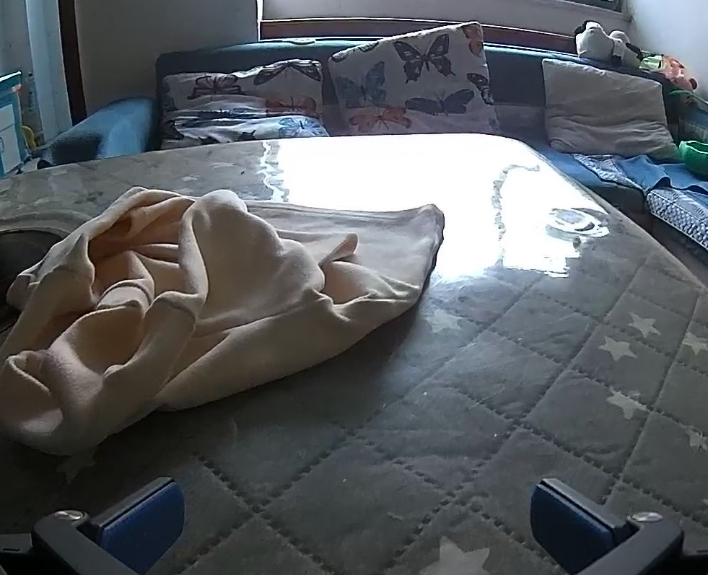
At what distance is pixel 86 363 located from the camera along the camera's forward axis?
0.192 metres

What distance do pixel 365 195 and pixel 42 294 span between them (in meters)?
0.295

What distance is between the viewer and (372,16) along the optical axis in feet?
8.197

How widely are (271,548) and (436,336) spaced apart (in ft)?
0.471

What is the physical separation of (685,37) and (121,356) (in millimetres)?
2890

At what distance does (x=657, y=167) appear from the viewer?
173.4 centimetres

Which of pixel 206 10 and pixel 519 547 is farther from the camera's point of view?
pixel 206 10

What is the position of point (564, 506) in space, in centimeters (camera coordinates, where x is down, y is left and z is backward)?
(4.3, -4.2, -9.5)

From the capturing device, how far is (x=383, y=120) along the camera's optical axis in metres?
1.906

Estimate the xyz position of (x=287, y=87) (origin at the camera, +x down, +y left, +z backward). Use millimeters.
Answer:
(-739, 241, -1873)

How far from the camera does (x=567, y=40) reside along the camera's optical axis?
7.801 ft

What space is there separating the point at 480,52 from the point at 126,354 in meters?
2.004

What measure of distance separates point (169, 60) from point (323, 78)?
0.613 m

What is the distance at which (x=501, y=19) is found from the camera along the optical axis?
2.540 metres

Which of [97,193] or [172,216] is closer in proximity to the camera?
[172,216]

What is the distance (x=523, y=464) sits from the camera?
0.191 meters

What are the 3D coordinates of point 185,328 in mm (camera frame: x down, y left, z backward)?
(15, 65, -202)

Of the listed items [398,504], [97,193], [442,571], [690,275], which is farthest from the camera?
[97,193]

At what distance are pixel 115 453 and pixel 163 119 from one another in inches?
74.21

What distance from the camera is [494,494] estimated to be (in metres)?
0.176

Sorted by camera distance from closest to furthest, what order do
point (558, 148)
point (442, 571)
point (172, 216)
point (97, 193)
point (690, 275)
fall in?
point (442, 571)
point (172, 216)
point (690, 275)
point (97, 193)
point (558, 148)

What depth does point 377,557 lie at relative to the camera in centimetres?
15.6

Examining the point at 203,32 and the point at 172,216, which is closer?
the point at 172,216
